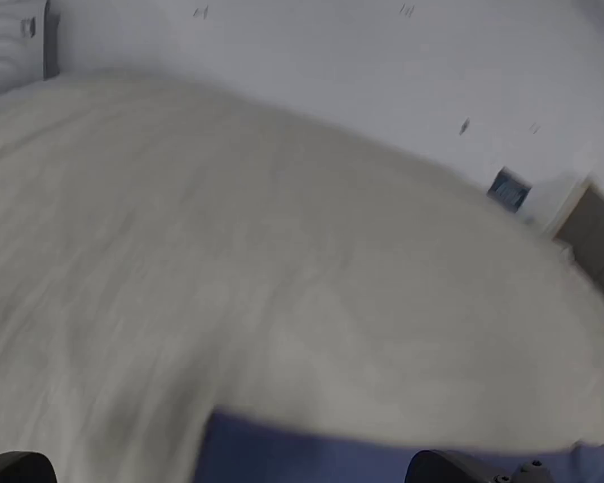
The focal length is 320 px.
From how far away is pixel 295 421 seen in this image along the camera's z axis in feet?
0.784

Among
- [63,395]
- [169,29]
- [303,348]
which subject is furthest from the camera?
[169,29]

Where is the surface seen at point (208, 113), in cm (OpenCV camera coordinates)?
(-21.8, -32.7, 74.3)

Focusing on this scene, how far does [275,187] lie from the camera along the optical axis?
0.518 metres

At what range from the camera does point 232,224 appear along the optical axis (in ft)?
1.318

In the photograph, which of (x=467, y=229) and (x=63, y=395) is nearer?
(x=63, y=395)

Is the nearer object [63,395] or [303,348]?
[63,395]

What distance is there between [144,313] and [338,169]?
1.749ft

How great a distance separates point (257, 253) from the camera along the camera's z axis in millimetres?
376

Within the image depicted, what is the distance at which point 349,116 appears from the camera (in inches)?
42.62

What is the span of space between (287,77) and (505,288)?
900 mm

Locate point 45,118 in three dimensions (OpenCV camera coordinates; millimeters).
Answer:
(-514, -294, 500)

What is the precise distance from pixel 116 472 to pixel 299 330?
0.700 ft

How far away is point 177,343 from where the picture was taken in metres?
0.250

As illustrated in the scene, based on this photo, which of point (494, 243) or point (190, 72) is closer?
point (494, 243)

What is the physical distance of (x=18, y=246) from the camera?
25.1cm

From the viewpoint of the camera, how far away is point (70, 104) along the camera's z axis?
58.7 cm

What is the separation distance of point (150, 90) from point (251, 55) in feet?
1.226

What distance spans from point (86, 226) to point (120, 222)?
1.65 inches

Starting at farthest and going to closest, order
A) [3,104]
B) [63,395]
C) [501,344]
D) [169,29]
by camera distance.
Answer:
[169,29] > [3,104] > [501,344] > [63,395]

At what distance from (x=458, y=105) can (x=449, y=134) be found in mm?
114

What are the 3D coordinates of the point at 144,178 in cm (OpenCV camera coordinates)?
(-22.1, -9.8, 41.8)

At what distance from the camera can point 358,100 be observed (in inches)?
41.32
